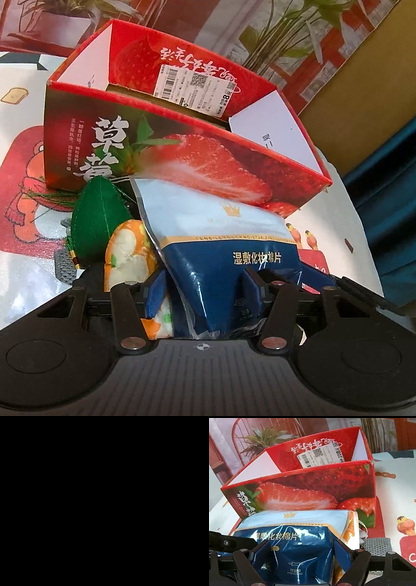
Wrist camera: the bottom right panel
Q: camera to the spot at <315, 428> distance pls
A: Around 23.8in.
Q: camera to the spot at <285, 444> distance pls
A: Around 16.8in.
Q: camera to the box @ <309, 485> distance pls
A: Around 8.8in.
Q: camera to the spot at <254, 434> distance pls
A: Around 26.2in.
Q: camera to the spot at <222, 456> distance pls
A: Around 31.2in.
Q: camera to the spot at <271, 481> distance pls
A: Around 9.3in.
